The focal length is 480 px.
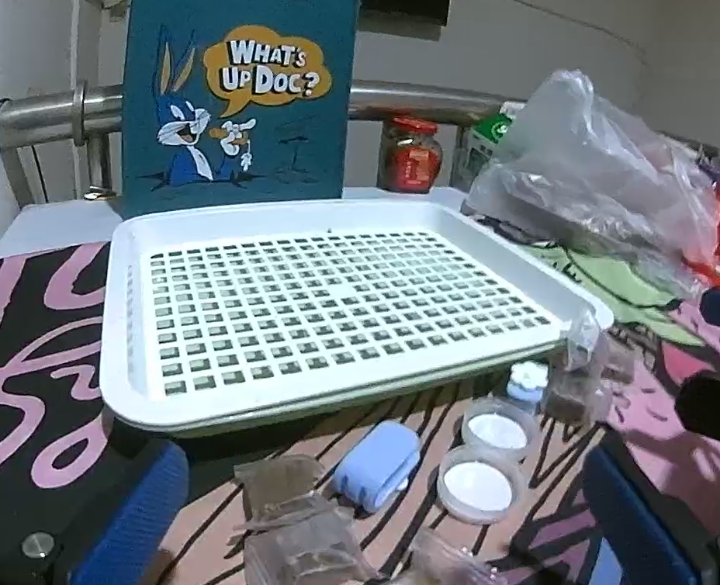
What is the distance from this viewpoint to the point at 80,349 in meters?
0.261

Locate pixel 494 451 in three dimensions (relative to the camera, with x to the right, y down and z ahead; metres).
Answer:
(0.064, 0.076, 0.212)

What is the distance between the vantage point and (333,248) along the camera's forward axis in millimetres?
409

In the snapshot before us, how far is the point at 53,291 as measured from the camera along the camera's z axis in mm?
317

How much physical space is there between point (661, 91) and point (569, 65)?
2.161ft

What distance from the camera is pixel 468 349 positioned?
240 millimetres

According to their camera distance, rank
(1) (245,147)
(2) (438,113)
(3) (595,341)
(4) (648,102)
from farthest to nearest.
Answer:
(4) (648,102) > (2) (438,113) > (1) (245,147) > (3) (595,341)

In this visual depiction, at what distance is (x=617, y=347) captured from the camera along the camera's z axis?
326mm

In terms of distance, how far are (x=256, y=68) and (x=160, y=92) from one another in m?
0.108

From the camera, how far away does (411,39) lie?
166.7cm

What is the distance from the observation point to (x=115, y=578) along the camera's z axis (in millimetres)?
69

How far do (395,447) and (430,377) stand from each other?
0.155ft

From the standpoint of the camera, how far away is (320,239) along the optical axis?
0.421 meters

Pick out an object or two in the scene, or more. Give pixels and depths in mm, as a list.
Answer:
- white tray (252,403): 191 mm

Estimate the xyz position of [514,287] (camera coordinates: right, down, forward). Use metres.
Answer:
(0.126, -0.004, 0.375)

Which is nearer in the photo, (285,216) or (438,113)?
(285,216)

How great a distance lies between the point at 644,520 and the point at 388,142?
62.1 cm

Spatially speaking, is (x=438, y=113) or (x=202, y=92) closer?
(x=202, y=92)
